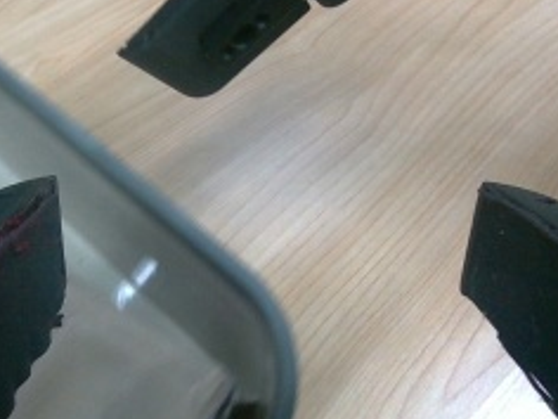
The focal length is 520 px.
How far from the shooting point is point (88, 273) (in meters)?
0.232

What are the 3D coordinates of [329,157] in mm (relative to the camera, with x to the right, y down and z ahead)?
(27, -29, 284)

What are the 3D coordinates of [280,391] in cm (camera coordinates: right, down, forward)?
(0.0, 4.6, 13.2)

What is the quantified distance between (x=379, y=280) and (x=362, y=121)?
97mm

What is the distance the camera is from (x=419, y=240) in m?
0.263

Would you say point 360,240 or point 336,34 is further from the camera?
point 336,34

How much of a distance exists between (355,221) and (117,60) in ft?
0.577

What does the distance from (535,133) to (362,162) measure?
0.336 feet

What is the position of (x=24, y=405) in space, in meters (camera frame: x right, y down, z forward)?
(-0.103, 0.080, 0.199)

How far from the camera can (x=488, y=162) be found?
0.959ft

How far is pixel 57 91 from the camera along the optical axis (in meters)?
0.291

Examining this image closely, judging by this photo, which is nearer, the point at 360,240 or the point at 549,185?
the point at 360,240

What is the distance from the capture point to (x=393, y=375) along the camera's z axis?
0.749 feet

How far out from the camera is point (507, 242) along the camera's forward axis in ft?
0.303

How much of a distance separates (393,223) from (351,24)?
149 millimetres

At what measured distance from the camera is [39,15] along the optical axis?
1.060ft

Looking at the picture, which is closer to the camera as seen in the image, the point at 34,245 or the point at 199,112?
the point at 34,245

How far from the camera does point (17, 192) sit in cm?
8.5

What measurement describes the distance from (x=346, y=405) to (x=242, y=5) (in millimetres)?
171

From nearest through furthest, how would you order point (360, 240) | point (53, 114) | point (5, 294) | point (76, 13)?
point (5, 294), point (53, 114), point (360, 240), point (76, 13)

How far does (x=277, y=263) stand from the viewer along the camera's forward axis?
0.249m

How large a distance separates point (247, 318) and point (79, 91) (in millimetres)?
206

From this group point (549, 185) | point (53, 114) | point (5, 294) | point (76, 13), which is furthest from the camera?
point (76, 13)
